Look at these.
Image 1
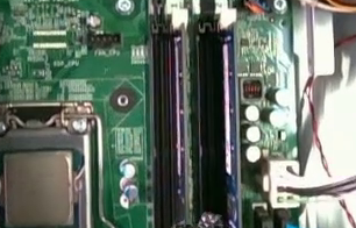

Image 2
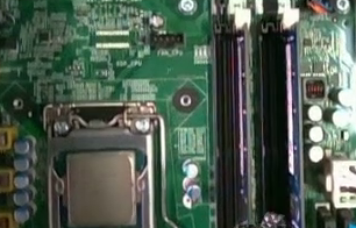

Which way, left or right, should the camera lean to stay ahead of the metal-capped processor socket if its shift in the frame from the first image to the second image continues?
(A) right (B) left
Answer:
A
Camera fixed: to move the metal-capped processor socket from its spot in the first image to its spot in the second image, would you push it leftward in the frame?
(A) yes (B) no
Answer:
B
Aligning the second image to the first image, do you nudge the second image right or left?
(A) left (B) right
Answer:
A
